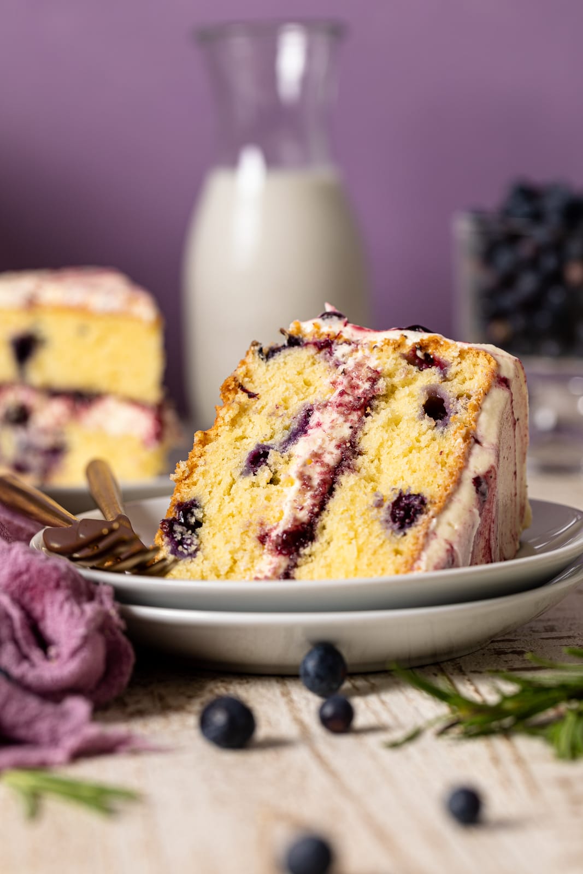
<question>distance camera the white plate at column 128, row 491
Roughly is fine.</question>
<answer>66 cm</answer>
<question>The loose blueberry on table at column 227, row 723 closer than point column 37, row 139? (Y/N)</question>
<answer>Y</answer>
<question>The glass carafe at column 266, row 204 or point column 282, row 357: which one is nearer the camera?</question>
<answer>point column 282, row 357</answer>
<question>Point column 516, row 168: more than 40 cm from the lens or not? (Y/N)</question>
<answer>Y</answer>
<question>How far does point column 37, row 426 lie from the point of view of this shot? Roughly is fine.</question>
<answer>90 cm</answer>
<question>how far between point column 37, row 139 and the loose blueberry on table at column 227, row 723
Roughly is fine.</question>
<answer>63 cm</answer>
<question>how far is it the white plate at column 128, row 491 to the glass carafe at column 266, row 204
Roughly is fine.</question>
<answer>27 cm</answer>
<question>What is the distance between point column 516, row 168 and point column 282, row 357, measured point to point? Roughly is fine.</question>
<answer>54 cm</answer>
